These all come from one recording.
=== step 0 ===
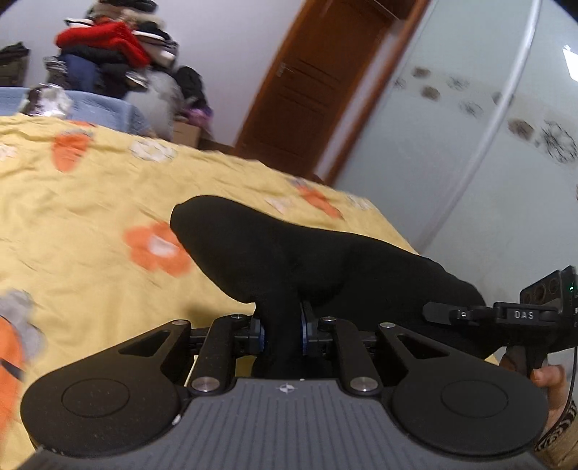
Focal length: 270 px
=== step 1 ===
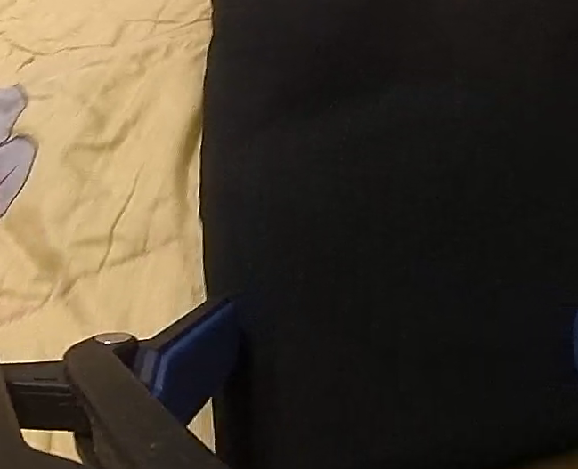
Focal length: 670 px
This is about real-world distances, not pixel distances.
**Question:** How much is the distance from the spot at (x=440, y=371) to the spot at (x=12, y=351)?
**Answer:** around 13.7 centimetres

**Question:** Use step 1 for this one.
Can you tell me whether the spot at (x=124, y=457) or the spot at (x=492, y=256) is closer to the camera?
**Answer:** the spot at (x=124, y=457)

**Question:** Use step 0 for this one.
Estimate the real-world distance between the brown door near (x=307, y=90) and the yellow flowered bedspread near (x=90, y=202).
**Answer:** around 243.8 centimetres

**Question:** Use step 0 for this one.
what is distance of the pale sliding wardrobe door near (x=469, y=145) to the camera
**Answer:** around 83.0 centimetres

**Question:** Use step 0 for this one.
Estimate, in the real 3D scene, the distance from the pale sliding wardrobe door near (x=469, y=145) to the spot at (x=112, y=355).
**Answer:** around 117.1 centimetres

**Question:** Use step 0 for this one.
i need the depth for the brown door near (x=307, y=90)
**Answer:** around 225.6 centimetres

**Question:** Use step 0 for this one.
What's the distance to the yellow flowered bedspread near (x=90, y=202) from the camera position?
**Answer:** around 29.8 centimetres

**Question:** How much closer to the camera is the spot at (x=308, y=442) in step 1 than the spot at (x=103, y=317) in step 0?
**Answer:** 5.3 centimetres

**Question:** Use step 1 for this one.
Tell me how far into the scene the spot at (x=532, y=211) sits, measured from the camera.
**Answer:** around 18.2 centimetres

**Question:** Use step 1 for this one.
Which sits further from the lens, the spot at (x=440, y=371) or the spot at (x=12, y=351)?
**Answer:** the spot at (x=12, y=351)

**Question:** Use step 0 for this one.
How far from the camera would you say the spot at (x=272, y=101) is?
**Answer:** around 222.2 centimetres

